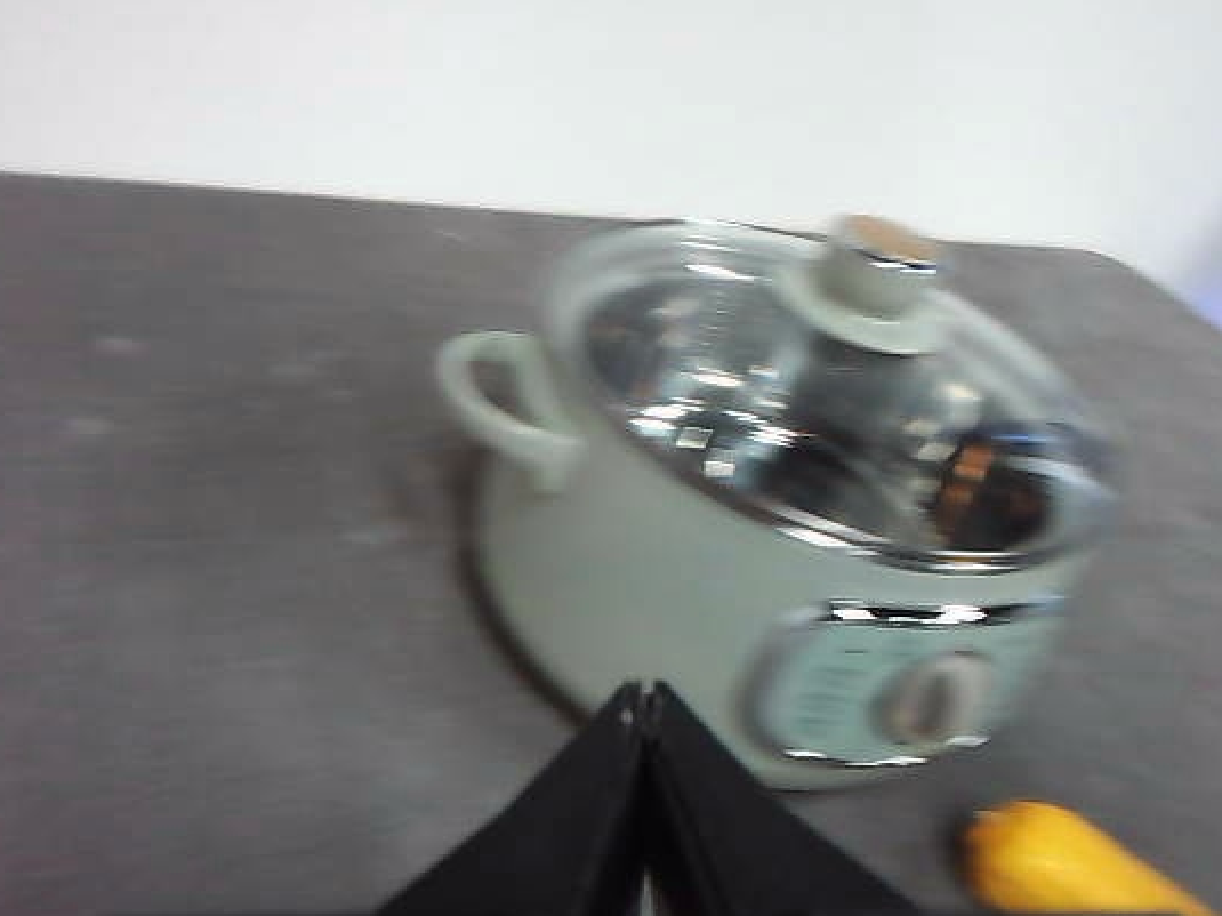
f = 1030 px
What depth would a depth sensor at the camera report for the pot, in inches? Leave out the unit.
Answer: 13
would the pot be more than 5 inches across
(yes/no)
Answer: yes
